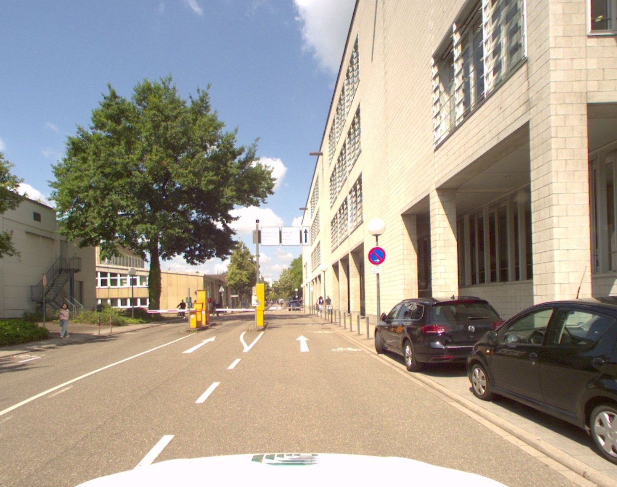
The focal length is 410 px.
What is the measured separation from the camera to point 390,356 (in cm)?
1023

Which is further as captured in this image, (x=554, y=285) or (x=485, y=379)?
(x=554, y=285)

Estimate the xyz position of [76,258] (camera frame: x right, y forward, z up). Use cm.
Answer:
(-1952, 3303, -120)

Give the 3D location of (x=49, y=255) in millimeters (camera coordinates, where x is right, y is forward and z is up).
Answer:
(-19414, 29349, -848)

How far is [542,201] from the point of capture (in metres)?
8.11

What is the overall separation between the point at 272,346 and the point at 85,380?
6279mm

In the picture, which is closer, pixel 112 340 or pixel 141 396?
pixel 141 396

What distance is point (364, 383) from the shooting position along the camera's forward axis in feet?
23.6

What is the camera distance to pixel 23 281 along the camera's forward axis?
26.0 m

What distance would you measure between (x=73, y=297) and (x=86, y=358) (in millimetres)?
23210

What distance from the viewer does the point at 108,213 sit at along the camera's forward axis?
26.5 meters

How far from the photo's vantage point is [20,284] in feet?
83.9

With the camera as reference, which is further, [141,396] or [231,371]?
[231,371]

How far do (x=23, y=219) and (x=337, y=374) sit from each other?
2741 centimetres

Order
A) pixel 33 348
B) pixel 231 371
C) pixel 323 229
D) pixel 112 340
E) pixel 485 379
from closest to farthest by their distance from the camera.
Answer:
pixel 485 379 → pixel 231 371 → pixel 33 348 → pixel 112 340 → pixel 323 229

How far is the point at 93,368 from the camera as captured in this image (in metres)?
8.88

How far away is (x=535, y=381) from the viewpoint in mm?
4710

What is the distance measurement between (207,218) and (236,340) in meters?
25.8

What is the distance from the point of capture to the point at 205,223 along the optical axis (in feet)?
115

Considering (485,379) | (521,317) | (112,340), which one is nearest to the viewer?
(521,317)

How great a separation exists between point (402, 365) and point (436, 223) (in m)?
5.89

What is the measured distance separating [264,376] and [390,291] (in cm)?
1170

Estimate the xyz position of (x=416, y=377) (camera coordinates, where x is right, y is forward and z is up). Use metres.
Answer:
(2.05, 7.68, -2.53)
